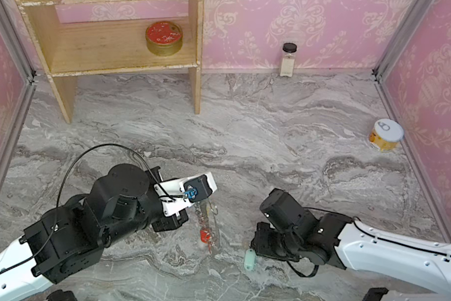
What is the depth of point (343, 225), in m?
0.61
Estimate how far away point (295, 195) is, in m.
0.95
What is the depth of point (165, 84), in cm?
120.9
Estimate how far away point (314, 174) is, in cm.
99.1
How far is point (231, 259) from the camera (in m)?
0.84
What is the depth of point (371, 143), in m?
1.03
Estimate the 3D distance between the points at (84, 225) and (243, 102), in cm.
73.8
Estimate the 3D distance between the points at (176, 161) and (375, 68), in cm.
77.4
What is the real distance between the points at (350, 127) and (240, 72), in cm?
38.6
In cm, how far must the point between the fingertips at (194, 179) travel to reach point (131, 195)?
21.4
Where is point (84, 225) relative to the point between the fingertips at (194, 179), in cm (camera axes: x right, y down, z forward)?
-15.7, 3.3, -15.3
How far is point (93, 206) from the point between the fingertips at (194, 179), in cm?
22.9
